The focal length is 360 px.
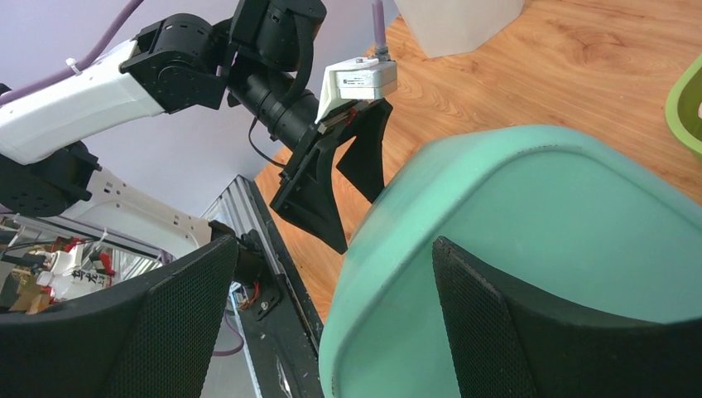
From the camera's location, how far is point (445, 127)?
57.3 cm

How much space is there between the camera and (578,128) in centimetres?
44.3

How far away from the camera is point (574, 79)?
0.474 metres

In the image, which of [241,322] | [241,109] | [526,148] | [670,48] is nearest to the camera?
[526,148]

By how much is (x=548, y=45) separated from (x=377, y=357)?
55.0 cm

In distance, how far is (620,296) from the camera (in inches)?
5.10

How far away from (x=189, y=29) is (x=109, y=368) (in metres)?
0.326

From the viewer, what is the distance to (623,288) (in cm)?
13.0

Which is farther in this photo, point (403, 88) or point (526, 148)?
point (403, 88)

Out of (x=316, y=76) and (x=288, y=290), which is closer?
(x=288, y=290)

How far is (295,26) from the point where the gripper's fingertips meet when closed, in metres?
0.225

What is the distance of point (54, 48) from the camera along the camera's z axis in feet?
2.031

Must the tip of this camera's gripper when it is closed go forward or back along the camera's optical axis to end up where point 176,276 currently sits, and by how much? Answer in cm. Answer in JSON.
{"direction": "back", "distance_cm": 5.1}

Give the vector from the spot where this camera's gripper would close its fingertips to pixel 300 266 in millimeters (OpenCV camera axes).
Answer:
(-80, 106, 492)

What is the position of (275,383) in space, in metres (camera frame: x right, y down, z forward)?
(-0.114, 0.293, 0.556)

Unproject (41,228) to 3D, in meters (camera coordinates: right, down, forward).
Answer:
(-0.656, 0.068, 0.756)

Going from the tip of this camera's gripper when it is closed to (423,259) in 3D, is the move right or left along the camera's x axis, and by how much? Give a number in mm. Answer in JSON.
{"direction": "right", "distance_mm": 36}

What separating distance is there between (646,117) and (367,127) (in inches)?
12.62

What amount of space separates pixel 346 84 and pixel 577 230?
205mm

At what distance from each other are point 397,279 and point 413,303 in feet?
0.042

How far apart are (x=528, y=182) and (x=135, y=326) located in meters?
0.132

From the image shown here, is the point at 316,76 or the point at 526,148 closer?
the point at 526,148

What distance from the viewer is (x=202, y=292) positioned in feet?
0.375

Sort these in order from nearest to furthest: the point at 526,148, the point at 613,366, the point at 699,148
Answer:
the point at 613,366
the point at 526,148
the point at 699,148

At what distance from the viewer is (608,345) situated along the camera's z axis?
0.162ft

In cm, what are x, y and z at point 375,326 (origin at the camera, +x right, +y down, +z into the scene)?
(1.2, 5.4, 14.8)

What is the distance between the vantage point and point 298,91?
338mm
